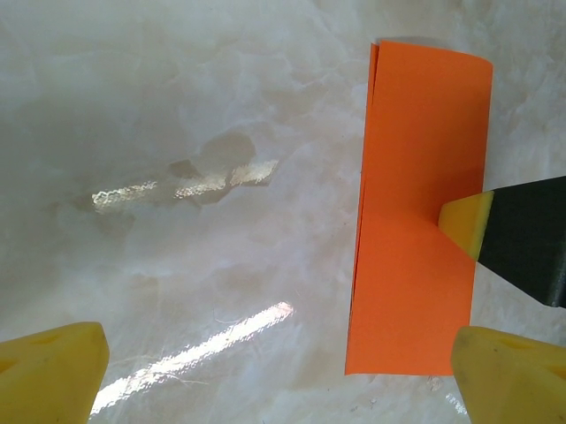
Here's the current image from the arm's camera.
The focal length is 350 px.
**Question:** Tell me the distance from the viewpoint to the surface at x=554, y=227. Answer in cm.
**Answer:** About 14.2 cm.

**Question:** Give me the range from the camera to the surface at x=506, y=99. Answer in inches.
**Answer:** Roughly 11.2 in from the viewpoint.

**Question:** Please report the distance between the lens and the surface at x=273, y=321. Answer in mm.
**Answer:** It's about 167 mm away.

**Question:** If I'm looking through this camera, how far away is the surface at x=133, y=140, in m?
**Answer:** It's about 0.128 m away.

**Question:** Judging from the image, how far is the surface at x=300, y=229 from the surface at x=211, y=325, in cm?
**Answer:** About 6.1 cm apart.

